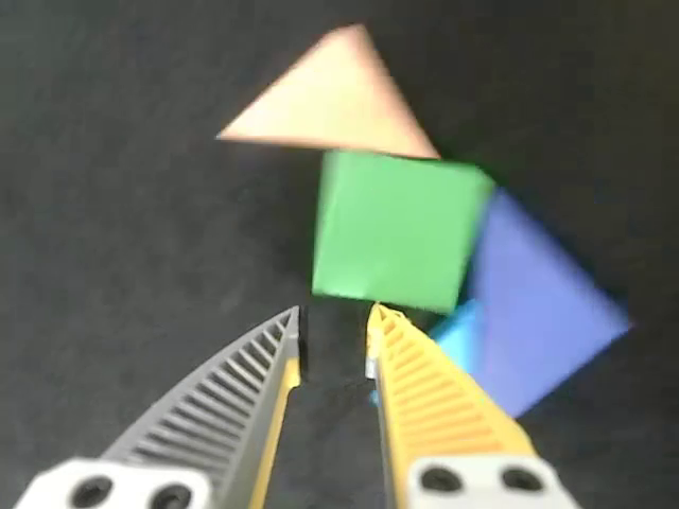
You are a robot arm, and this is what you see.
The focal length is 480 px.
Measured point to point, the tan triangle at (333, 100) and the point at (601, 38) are 2.3 inches apart.
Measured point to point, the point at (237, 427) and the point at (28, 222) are 3.4 inches apart.
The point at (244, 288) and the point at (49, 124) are 2.5 inches apart.
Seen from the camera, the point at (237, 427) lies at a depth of 3.5 inches.
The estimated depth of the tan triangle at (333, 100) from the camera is 4.3 inches.
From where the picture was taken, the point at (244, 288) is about 5.1 inches away.
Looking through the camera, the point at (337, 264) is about 4.5 inches away.
